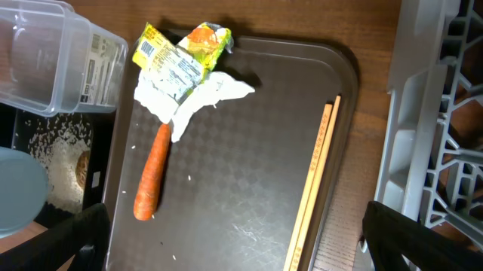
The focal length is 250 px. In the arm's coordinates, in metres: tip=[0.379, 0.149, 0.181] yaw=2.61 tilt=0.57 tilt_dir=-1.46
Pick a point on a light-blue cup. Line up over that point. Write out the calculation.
Light-blue cup: pixel (24, 178)
Spot straight below the gripper: (300, 170)
Error right in the image ~ -0.306 m
Error up in the image ~ -0.015 m
Image right, in the arm's axes = (cos(yaw), sin(yaw)) = (cos(2.61), sin(2.61)) = (-0.862, 0.507)
Image up, in the arm's axes = (-sin(yaw), cos(yaw)) = (-0.507, -0.862)
Move = error right * image right + error up * image up = -0.306 * (-0.862, 0.507) + (-0.015) * (-0.507, -0.862) = (0.271, -0.142) m
New position = tip + move = (0.379, 0.149) + (0.271, -0.142) = (0.650, 0.007) m
Distance to move = sqrt(0.271**2 + (-0.142)**2) = 0.306 m
Lined up before moving (within 0.02 m)? 0.306 >= 0.02, so no
